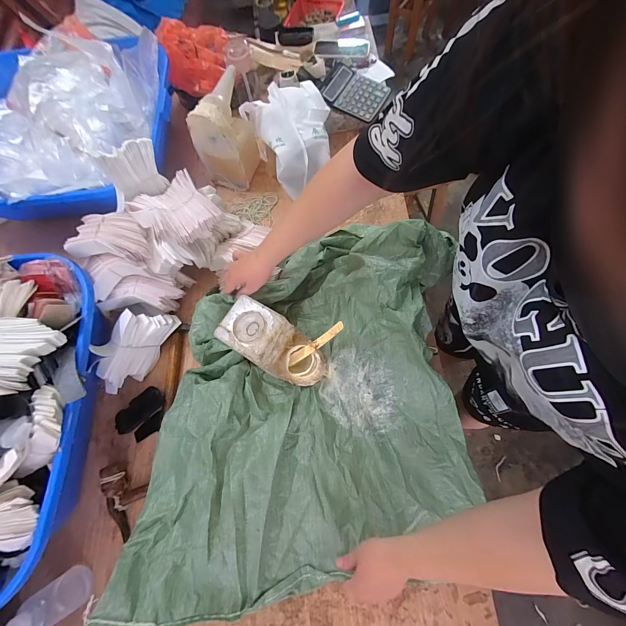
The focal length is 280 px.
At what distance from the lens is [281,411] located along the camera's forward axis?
0.553 m

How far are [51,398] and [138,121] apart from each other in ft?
2.045

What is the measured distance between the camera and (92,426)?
0.606m

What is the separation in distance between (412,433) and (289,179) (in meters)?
0.647

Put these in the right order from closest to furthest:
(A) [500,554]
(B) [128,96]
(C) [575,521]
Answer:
1. (C) [575,521]
2. (A) [500,554]
3. (B) [128,96]

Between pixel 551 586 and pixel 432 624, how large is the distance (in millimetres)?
294

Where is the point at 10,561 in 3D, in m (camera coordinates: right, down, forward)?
(-0.451, 0.369, 0.415)

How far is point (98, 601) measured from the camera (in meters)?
0.386

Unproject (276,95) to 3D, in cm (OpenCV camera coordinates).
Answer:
(-9.2, -55.1, 70.7)

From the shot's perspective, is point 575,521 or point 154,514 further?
point 154,514

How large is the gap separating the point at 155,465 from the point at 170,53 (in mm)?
980

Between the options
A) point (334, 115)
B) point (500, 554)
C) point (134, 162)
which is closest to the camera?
point (500, 554)

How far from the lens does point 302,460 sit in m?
0.543

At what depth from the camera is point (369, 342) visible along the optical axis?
1.837ft

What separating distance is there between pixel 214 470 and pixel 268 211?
0.610 m

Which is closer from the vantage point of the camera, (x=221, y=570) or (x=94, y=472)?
(x=221, y=570)

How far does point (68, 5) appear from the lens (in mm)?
1393

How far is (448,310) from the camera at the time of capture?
687 millimetres

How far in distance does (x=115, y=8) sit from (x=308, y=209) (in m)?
1.797

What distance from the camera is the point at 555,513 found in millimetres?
297

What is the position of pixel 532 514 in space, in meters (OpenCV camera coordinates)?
(0.260, 0.238, 0.330)

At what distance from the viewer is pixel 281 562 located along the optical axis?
18.67 inches
